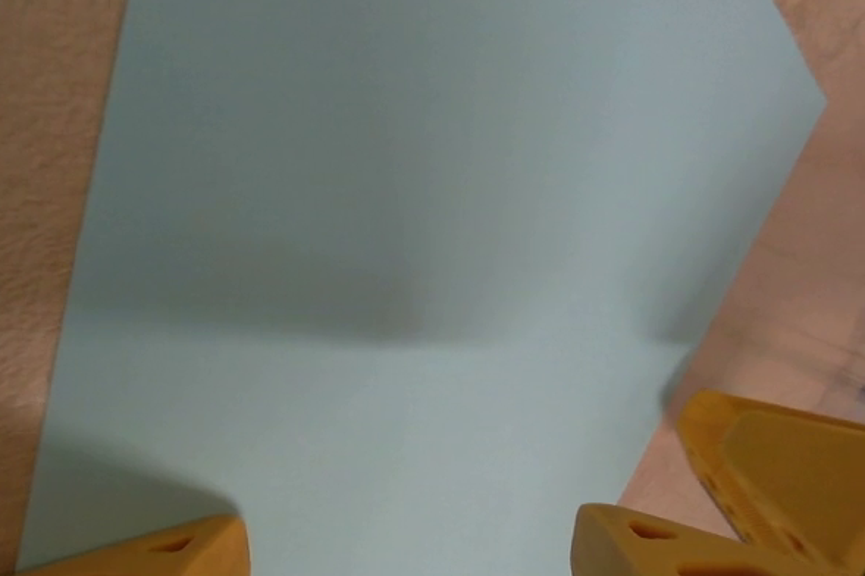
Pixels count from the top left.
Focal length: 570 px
The sheet at <404, 268>: offset from the fingertips, in the hand frame? Tell me briefly.

0.000m to the right, 0.040m up and 0.016m forward to get there.

